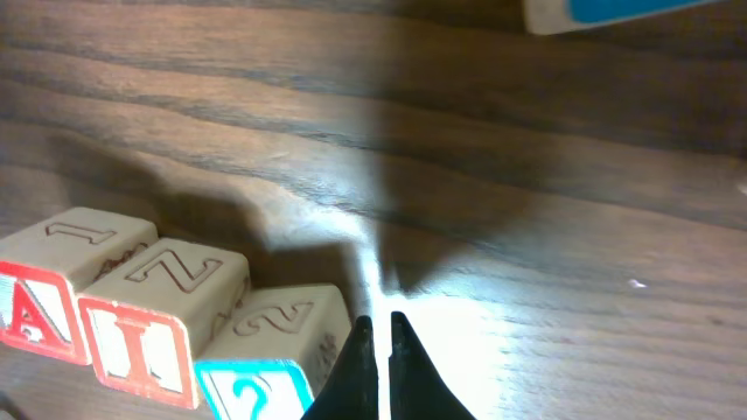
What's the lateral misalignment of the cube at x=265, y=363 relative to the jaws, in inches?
left: 0.9 inches

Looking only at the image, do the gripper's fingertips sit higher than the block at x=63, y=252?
no

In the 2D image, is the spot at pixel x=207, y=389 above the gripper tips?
no

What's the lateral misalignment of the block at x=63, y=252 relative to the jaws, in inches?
left: 3.1 inches

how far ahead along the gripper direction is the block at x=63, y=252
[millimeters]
10 millimeters

